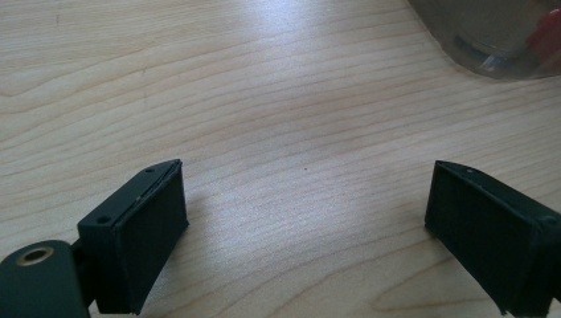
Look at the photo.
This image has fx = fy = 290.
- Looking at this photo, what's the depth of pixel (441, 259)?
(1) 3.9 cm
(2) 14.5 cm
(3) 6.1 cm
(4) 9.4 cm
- 4
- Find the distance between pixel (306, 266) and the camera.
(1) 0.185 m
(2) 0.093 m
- 2
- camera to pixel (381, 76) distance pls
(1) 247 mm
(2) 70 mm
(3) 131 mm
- 3
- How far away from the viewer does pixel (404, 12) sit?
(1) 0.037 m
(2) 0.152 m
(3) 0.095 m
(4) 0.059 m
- 2
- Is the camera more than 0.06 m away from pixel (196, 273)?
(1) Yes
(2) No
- 1
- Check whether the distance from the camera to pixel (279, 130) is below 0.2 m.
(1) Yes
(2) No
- 1
